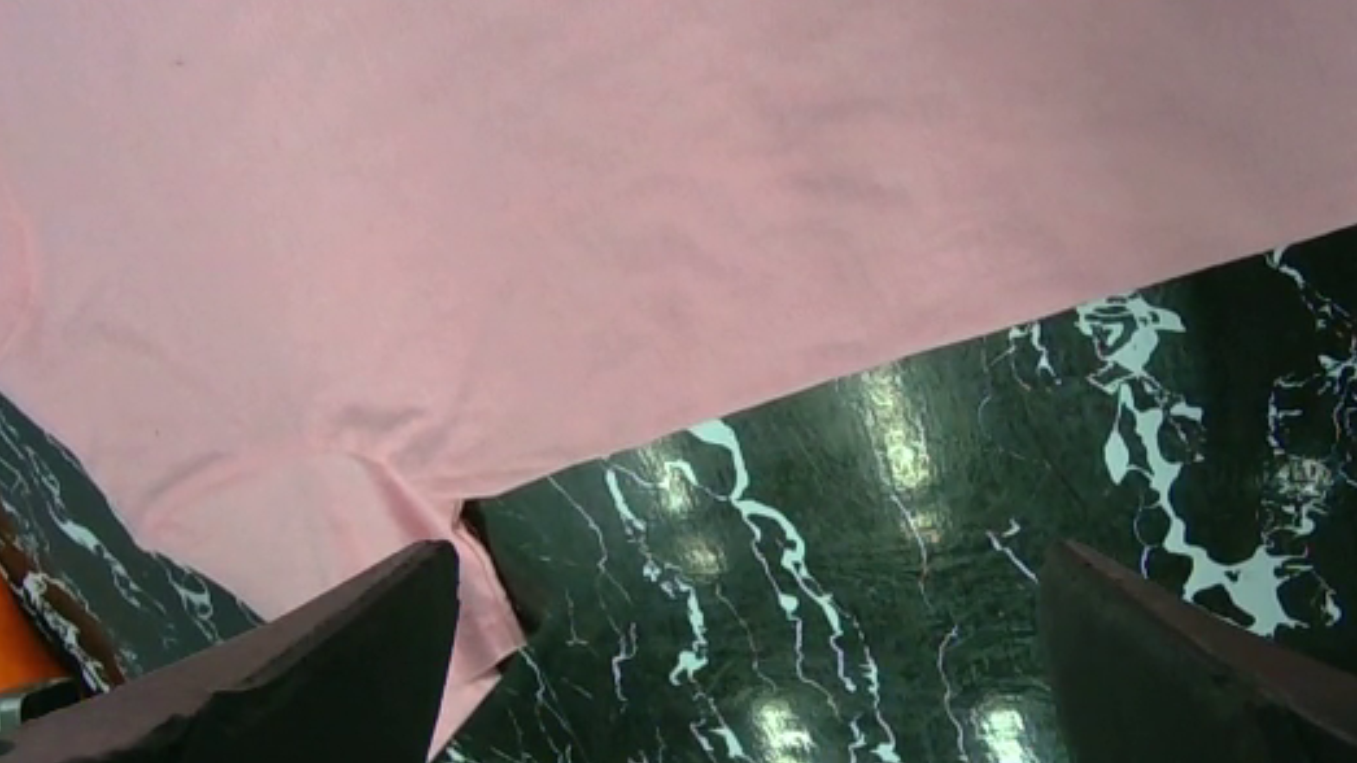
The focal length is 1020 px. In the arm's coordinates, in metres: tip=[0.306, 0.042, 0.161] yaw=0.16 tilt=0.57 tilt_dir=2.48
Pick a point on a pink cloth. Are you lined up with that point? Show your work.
Pink cloth: pixel (437, 151)
Where the gripper would land: (972, 271)
Error right in the picture ≈ -0.174 m
Error up in the picture ≈ 0.019 m
Picture right, in the arm's axes = (cos(yaw), sin(yaw)) = (cos(0.16), sin(0.16)) = (0.987, 0.159)
Picture up, in the arm's axes = (-sin(yaw), cos(yaw)) = (-0.159, 0.987)
Move = error right * picture right + error up * picture up = -0.174 * (0.987, 0.159) + 0.019 * (-0.159, 0.987) = (-0.175, -0.009) m
Target = tip + move = (0.306, 0.042) + (-0.175, -0.009) = (0.131, 0.033) m
Distance to move = sqrt((-0.175)^2 + (-0.009)^2) = 0.175 m
Lined up (within 0.02 m)? 0.175 >= 0.02, so no
